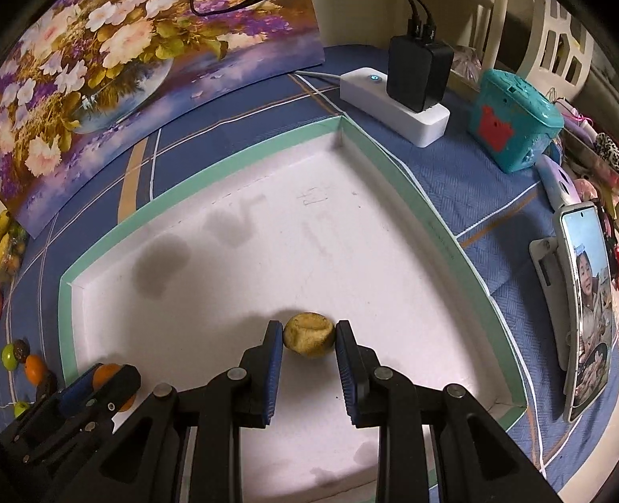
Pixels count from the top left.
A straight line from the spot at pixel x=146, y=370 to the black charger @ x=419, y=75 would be 12 inches long.
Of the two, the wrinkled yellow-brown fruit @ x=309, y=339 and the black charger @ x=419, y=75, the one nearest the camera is the wrinkled yellow-brown fruit.
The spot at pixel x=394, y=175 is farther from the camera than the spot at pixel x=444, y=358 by 1 inch.
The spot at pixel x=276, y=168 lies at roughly 7 inches from the camera.
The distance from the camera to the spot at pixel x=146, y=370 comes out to 5 inches.
